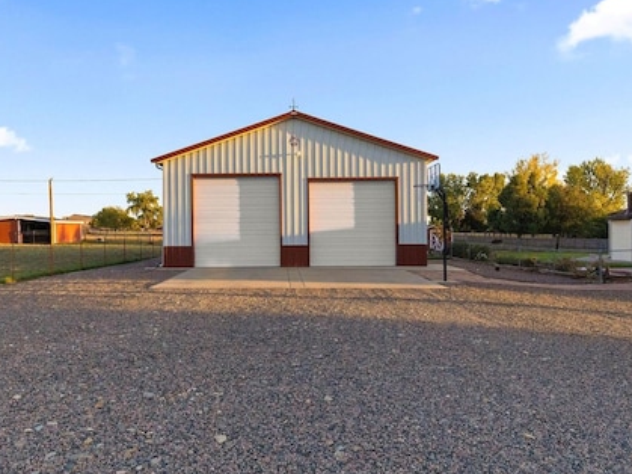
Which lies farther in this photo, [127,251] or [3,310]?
[127,251]

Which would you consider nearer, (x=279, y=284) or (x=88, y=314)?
(x=88, y=314)

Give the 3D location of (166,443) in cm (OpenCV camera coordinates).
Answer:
(-105, 144, 375)

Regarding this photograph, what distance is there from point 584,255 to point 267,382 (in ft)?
102

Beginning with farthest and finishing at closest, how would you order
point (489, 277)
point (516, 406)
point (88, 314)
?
point (489, 277) > point (88, 314) > point (516, 406)

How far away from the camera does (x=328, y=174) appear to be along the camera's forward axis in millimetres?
19287

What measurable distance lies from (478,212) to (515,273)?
152 feet

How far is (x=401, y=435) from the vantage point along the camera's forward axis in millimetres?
3940

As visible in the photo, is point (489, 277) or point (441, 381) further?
point (489, 277)

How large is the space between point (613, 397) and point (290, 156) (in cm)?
1535

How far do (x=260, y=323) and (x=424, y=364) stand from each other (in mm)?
3230

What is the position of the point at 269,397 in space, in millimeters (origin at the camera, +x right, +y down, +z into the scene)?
(-417, 1421, 4786)

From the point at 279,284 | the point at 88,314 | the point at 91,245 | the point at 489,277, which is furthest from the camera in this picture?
the point at 91,245

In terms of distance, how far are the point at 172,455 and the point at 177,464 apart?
0.15m

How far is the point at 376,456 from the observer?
3568mm

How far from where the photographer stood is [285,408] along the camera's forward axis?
4.51 m

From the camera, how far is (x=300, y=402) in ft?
15.3

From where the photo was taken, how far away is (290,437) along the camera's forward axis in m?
3.88

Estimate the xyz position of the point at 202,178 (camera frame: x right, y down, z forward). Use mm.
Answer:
(-3992, -2040, 19023)

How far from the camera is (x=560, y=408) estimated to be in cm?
461

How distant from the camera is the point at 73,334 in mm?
7556

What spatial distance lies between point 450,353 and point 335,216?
42.5 feet

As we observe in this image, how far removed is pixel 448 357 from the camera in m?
6.45
